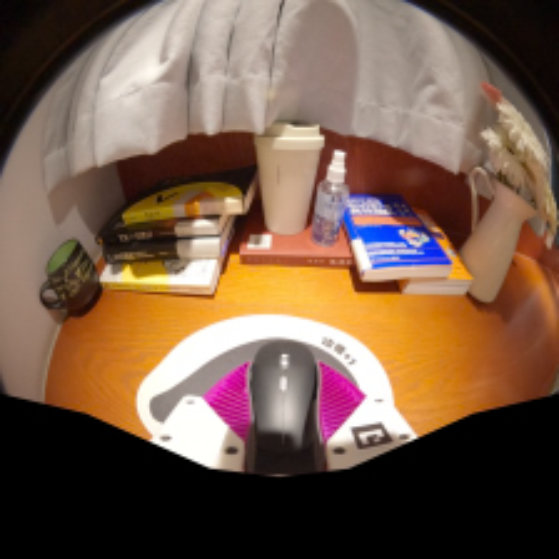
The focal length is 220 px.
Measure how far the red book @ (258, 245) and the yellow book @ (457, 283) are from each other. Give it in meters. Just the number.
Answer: 0.322
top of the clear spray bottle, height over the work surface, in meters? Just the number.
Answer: 0.145
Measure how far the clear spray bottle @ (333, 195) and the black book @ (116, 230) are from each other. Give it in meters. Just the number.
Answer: 0.334
